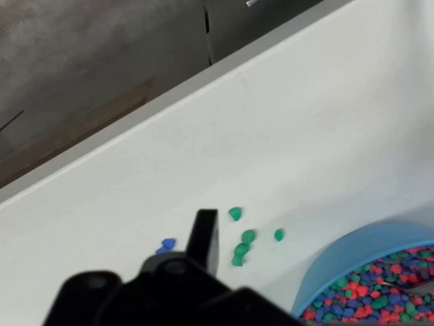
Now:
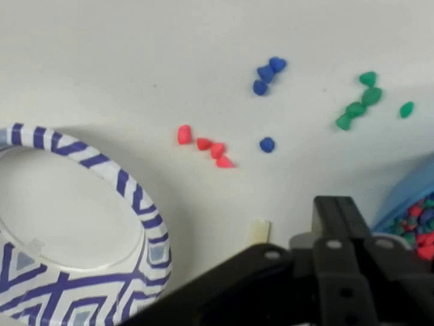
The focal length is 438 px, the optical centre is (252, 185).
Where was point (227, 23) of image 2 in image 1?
[120, 231]
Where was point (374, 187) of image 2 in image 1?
[286, 291]
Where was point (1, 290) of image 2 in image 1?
out of view
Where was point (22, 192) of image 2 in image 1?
out of view
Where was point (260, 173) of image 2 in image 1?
hidden
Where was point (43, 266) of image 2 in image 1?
out of view
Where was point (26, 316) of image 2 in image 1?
out of view
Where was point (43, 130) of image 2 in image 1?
out of view
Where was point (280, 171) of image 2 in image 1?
hidden
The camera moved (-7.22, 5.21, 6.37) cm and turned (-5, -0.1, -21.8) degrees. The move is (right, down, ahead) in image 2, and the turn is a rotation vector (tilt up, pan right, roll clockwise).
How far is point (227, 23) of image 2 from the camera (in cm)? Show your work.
In image 1: (120, 231)
Lens distortion: small
With the camera's turn undone = (120, 231) rotated by (5, 0.1, 21.8) degrees = (120, 141)
Parallax in y = 141 - 23 = 118 px
Pixels from centre = 141 - 185 = -44 px
Depth = (focal length * move down - pixels from centre * move ahead) / parallax = (438 * 5.21 - (-44) * 6.37) / 118 = (2281.98 - (-280.28)) / 118 = 2562.26 / 118 = 21.7 cm
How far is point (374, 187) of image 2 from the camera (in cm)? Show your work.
In image 1: (286, 291)
Lens distortion: small
With the camera's turn undone = (286, 291) rotated by (5, 0.1, 21.8) degrees = (252, 257)
Parallax in x = 252 - 374 = -122 px
Pixels from centre = 252 - 252 = 0 px
Depth = (focal length * move right - pixels from centre * move ahead) / parallax = (438 * (-7.22) - 0 * 6.37) / (-122) = (-3162.36 - 0) / (-122) = -3162.36 / (-122) = 25.9 cm
